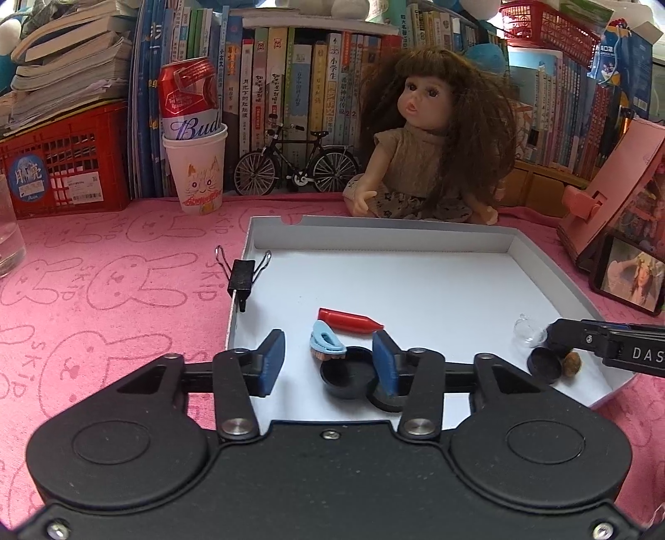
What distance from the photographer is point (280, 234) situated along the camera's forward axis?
0.286m

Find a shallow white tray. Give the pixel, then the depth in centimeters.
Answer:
[374, 239], 30.2 centimeters

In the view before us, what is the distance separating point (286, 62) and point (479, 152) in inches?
10.73

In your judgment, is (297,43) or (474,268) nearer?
(474,268)

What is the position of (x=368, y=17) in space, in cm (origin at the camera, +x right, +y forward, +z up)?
(5.3, 34.1, 35.0)

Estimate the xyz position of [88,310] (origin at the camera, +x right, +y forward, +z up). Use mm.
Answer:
(-200, 195, -40)

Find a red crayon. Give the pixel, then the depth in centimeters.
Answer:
(349, 321), 20.8 centimeters

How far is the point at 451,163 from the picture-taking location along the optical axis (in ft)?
1.052

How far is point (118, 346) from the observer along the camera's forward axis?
175mm

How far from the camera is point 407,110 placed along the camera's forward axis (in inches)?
12.23

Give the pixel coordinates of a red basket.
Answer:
[62,166]

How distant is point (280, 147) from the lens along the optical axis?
400 millimetres

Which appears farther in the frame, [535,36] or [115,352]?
[535,36]

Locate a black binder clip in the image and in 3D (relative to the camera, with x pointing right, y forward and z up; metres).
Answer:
[241, 276], at (-0.059, 0.199, -0.010)

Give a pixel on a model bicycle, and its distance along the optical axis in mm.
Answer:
(295,166), 411 mm

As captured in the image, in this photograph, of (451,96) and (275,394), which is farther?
(451,96)

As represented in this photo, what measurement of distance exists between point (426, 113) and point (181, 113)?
0.862 ft

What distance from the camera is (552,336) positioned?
20.4 cm

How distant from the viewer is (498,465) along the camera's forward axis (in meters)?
0.043

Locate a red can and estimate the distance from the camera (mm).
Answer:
(189,93), 261 mm

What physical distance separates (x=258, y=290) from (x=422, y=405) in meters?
0.188

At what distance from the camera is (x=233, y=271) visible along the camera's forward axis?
203mm

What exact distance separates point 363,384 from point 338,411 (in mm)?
21
